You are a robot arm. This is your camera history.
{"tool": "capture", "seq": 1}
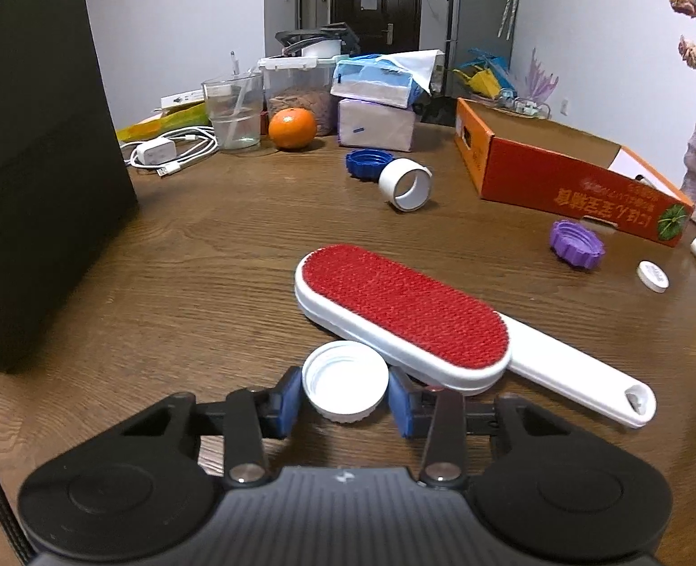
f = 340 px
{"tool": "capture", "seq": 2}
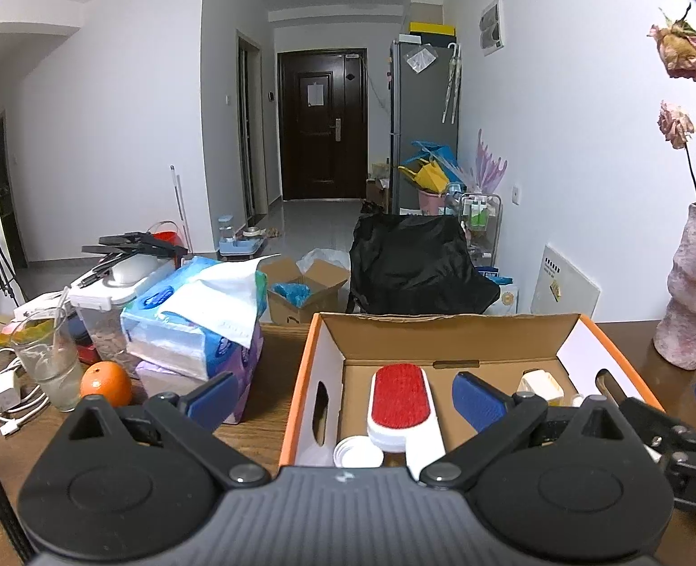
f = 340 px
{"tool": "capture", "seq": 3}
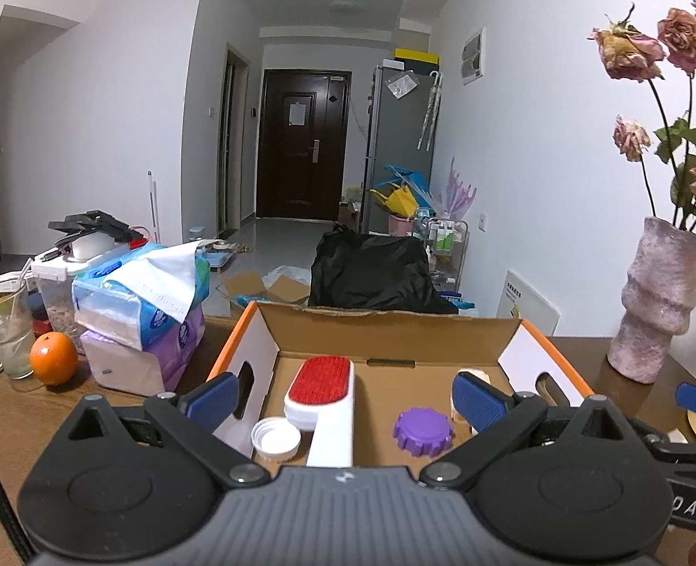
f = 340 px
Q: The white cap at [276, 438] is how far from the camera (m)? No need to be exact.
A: 0.25 m
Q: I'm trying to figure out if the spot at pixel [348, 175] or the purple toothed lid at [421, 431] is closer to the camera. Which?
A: the purple toothed lid at [421, 431]
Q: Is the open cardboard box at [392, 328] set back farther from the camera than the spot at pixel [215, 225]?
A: nope
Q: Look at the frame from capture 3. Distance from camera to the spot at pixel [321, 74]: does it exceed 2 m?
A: yep
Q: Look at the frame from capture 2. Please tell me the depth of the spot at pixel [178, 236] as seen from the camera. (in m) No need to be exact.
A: 2.51 m
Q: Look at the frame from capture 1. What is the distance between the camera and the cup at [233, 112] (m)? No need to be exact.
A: 0.39 m
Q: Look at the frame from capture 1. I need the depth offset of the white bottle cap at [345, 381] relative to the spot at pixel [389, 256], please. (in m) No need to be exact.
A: -0.10 m
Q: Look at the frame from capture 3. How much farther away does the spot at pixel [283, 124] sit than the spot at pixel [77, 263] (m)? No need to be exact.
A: 3.84 m
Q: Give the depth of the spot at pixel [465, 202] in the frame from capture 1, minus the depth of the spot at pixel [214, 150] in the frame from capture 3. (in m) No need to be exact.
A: -2.58 m
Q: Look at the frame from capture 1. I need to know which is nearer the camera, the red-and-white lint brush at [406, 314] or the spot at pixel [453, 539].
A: the spot at pixel [453, 539]
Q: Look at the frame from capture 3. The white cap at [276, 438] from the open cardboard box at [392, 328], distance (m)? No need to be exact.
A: 0.19 m
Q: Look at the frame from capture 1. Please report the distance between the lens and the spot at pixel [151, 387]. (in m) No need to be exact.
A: 0.16 m
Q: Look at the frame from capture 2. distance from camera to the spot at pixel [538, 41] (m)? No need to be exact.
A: 1.05 m
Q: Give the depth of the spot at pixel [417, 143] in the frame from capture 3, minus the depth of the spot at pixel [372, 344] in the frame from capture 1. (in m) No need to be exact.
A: 2.50 m
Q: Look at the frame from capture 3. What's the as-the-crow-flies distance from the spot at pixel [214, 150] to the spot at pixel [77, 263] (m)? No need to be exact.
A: 3.06 m
